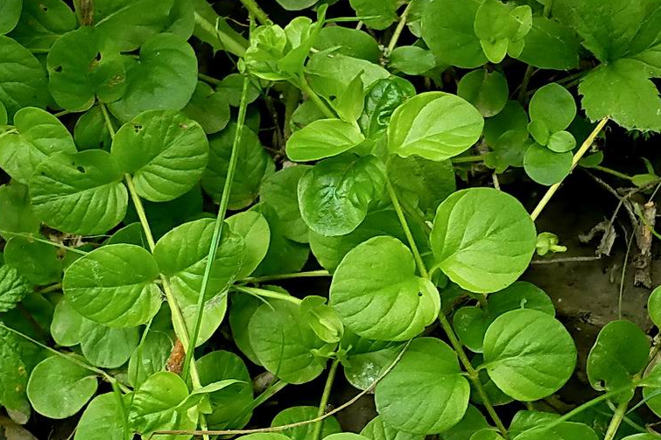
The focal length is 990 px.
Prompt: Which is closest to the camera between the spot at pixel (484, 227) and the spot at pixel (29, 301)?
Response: spot at pixel (484, 227)

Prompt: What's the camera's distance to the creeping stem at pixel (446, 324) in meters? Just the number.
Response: 0.198

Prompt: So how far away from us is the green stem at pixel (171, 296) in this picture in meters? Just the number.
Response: 0.201

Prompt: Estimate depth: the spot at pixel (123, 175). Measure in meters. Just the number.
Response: 0.208

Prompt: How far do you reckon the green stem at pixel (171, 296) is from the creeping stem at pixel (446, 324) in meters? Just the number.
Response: 0.056

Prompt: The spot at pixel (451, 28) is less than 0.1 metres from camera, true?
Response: nope

